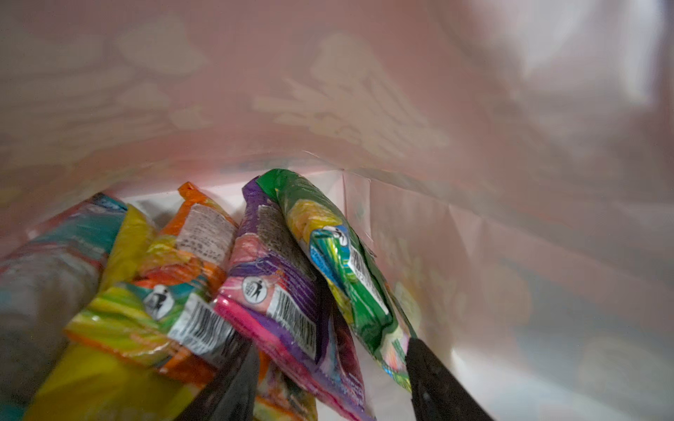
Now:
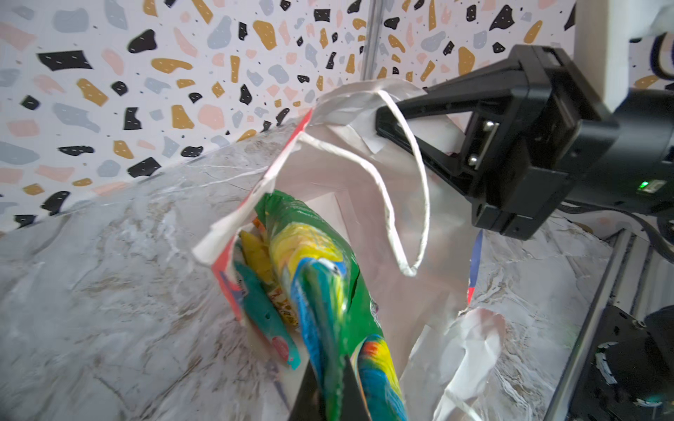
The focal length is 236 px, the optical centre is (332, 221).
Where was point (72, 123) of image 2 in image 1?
out of view
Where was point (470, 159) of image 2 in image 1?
moved
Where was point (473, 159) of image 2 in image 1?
moved
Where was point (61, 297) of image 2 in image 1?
out of view
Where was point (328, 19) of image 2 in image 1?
out of view
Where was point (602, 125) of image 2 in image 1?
moved
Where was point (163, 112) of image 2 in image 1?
out of view
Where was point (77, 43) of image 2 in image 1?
out of view
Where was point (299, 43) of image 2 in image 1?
out of view
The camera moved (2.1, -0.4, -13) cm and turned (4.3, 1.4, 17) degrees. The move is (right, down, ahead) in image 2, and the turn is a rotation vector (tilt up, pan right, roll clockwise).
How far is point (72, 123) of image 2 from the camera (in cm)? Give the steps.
Same point in image 1: out of view, so can't triangulate
Depth by eye ≈ 39.8 cm
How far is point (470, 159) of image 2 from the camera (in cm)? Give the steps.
Same point in image 1: it moved, so can't triangulate
Depth by eye ≈ 14.4 cm
